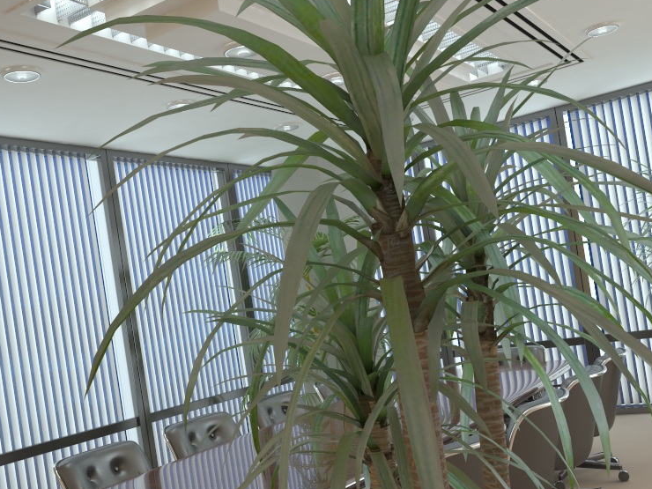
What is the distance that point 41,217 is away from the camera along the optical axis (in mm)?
6020

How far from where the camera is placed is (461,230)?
3.79ft

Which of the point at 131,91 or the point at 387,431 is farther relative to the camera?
the point at 131,91

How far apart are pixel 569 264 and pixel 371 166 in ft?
23.8

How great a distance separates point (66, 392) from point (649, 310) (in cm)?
528

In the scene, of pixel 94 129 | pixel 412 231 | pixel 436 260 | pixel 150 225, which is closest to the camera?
pixel 436 260

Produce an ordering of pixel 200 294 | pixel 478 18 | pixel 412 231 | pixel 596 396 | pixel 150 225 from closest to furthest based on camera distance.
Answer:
1. pixel 596 396
2. pixel 478 18
3. pixel 150 225
4. pixel 200 294
5. pixel 412 231

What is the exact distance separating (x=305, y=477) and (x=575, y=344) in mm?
5079

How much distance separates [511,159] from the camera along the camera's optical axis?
8107 millimetres

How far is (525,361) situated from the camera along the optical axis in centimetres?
660

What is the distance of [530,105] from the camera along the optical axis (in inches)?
294

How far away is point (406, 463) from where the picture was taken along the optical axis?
2.99 ft

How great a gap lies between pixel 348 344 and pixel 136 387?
565 cm

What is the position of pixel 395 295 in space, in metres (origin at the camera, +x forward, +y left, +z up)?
(0.81, -0.07, -0.05)

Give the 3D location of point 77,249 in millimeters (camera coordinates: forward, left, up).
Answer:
(6304, 2025, -45)

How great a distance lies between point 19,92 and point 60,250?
5.49 feet

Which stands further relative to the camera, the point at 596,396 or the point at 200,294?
the point at 200,294

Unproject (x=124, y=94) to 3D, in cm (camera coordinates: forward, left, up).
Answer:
(521, 134, 99)

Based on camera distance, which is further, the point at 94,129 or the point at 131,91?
the point at 94,129

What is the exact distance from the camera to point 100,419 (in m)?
6.18

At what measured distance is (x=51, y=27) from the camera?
3.93 meters

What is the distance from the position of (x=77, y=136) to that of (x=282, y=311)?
5738mm

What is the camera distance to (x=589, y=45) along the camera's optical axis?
5776 millimetres
